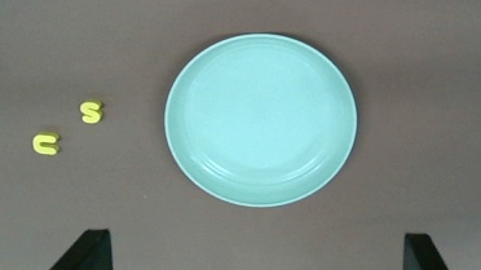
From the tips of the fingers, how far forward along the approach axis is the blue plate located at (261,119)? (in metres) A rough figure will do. 0.38m
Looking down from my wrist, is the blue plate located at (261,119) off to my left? Yes
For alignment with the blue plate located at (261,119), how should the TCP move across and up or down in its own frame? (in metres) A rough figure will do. 0.02m to the left, then 0.05m down
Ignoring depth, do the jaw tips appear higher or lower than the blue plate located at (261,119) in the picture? Lower
